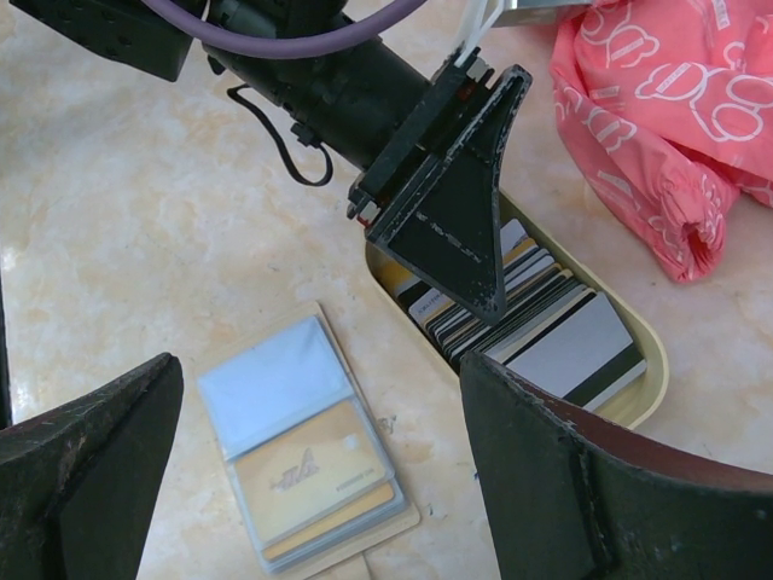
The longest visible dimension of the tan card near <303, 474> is 0.087 m.
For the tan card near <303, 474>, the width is 0.054 m.
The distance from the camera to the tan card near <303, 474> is 0.318 m.
